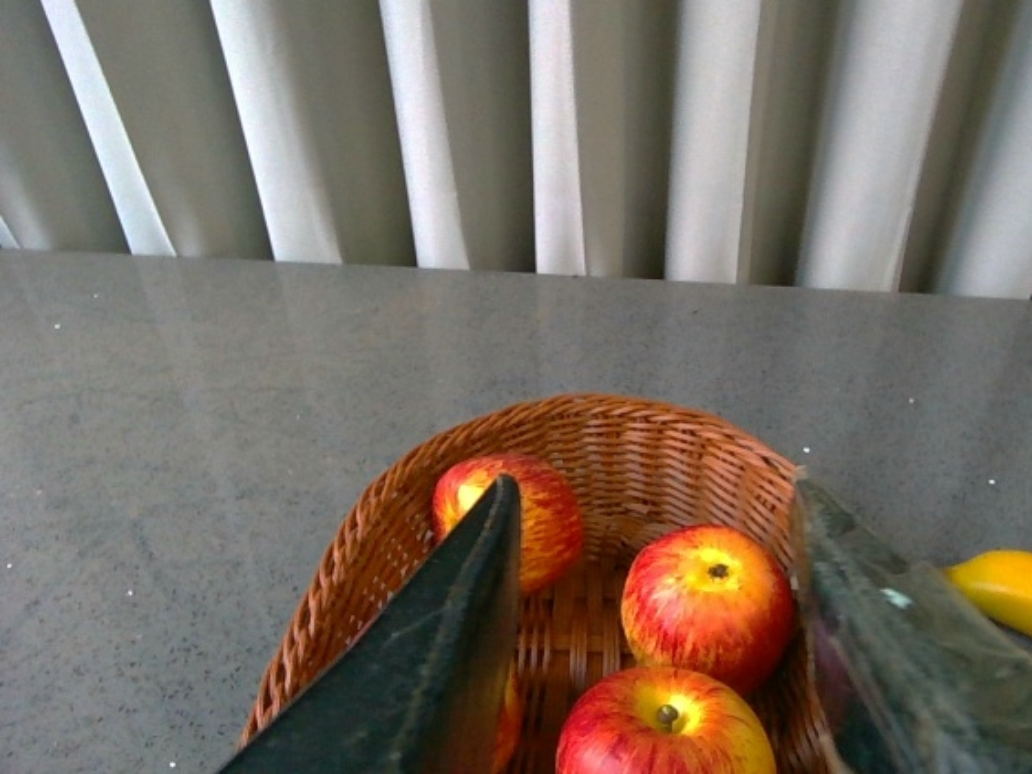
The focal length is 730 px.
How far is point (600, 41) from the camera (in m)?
0.57
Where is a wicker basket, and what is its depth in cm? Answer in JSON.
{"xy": [651, 468], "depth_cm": 39.8}
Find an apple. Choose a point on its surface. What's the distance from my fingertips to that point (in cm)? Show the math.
Where the fingertips would meet: pixel (646, 500), depth ≈ 10.2 cm
Apple: pixel (647, 720), depth ≈ 23.0 cm
Forward = object depth − fingertip depth = 23.0 − 10.2 = 12.8 cm
Right of the fingertips ≈ 1.2 cm
Down from the fingertips ≈ 9.7 cm
Total distance = √(forward² + right² + down²) = √(12.8² + 1.2² + 9.7²) = 16.1 cm
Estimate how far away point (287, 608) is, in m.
0.37
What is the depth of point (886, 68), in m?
0.56
